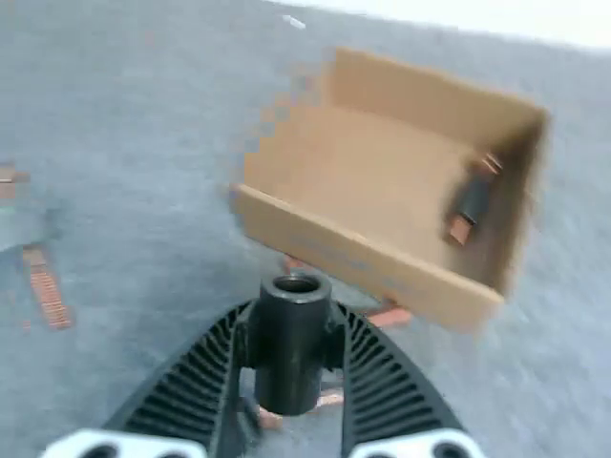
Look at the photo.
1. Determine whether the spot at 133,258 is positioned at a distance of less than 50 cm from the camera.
Yes.
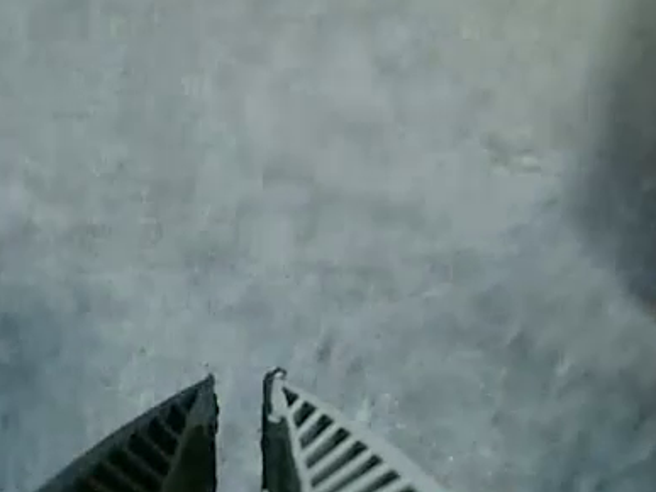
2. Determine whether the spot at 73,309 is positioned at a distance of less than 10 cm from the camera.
No.
